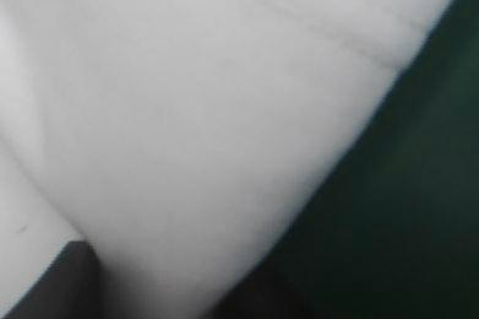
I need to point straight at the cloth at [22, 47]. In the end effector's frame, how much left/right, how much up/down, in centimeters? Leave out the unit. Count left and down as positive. (2.8, -4.5)
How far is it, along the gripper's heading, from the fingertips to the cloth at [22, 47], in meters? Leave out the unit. 0.017
